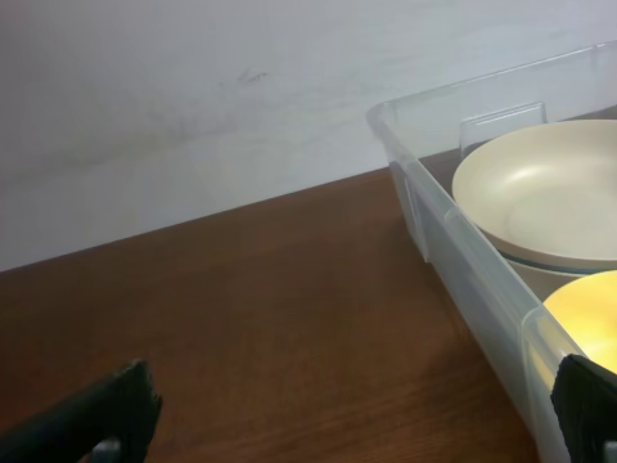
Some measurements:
> right shift needed to reach the white bowl near [606, 194]? Format: JSON
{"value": true}
> how far forward must the claw go to be level with the white bowl near [606, 194]
(in centimetres) Format: JSON
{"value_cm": 28.4}
